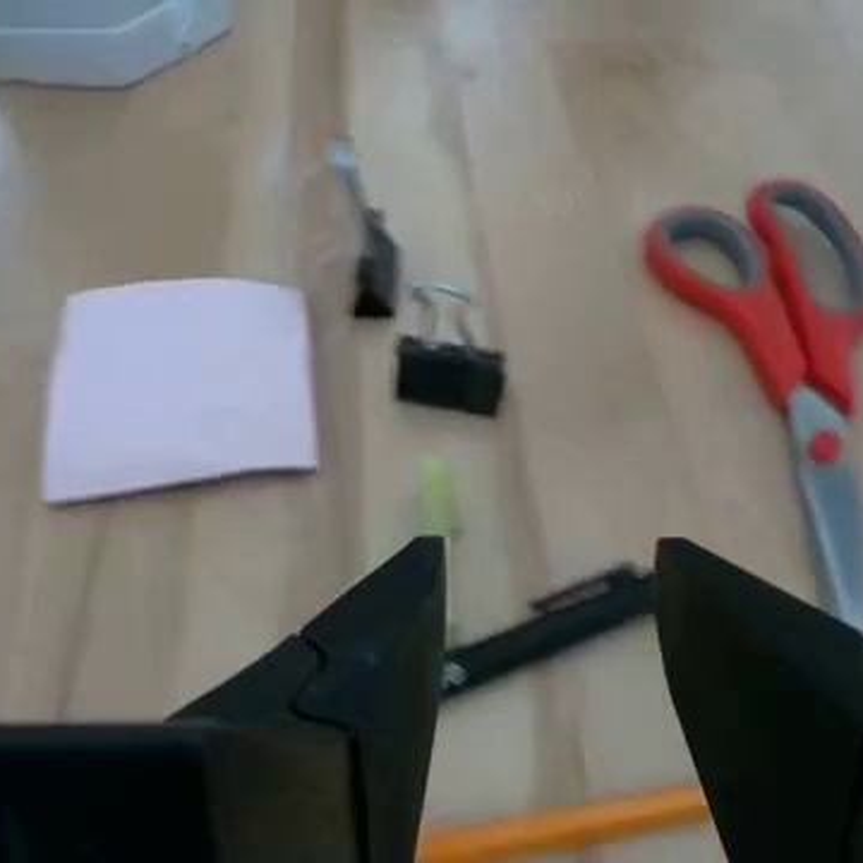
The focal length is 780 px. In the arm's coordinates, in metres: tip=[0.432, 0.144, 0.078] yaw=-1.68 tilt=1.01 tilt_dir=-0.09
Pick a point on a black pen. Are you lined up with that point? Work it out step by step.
Black pen: pixel (540, 617)
Going straight down, the gripper lands at: (533, 742)
Gap right in the image: about 0.003 m
Gap up in the image: about 0.028 m
Image right, in the arm's axes = (cos(yaw), sin(yaw)) = (cos(-1.68), sin(-1.68)) = (-0.109, -0.994)
Image up, in the arm's axes = (-sin(yaw), cos(yaw)) = (0.994, -0.109)
Move = gap right * image right + gap up * image up = 0.003 * (-0.109, -0.994) + 0.028 * (0.994, -0.109) = (0.028, -0.006) m
Target = tip + move = (0.432, 0.144) + (0.028, -0.006) = (0.460, 0.138) m
Distance to move = sqrt(0.028^2 + (-0.006)^2) = 0.029 m
Lined up (within 0.02 m)? 0.029 >= 0.02, so no
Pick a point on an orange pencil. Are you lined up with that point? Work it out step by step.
Orange pencil: pixel (571, 825)
Going straight down, the gripper lands at: (533, 742)
Gap right in the image: about 0.007 m
Gap up in the image: about -0.018 m
Image right, in the arm's axes = (cos(yaw), sin(yaw)) = (cos(-1.68), sin(-1.68)) = (-0.109, -0.994)
Image up, in the arm's axes = (-sin(yaw), cos(yaw)) = (0.994, -0.109)
Move = gap right * image right + gap up * image up = 0.007 * (-0.109, -0.994) + (-0.018) * (0.994, -0.109) = (-0.019, -0.005) m
Target = tip + move = (0.432, 0.144) + (-0.019, -0.005) = (0.413, 0.139) m
Distance to move = sqrt((-0.019)^2 + (-0.005)^2) = 0.01965 m
Lined up (within 0.02 m)? 0.01965 < 0.02, so yes
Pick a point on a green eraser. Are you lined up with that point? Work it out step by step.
Green eraser: pixel (432, 499)
Going straight down, the gripper lands at: (533, 742)
Gap right in the image: about -0.025 m
Gap up in the image: about 0.063 m
Image right, in the arm's axes = (cos(yaw), sin(yaw)) = (cos(-1.68), sin(-1.68)) = (-0.109, -0.994)
Image up, in the arm's axes = (-sin(yaw), cos(yaw)) = (0.994, -0.109)
Move = gap right * image right + gap up * image up = -0.025 * (-0.109, -0.994) + 0.063 * (0.994, -0.109) = (0.065, 0.018) m
Target = tip + move = (0.432, 0.144) + (0.065, 0.018) = (0.497, 0.162) m
Distance to move = sqrt(0.065^2 + 0.018^2) = 0.067 m
Lined up (within 0.02 m)? 0.067 >= 0.02, so no
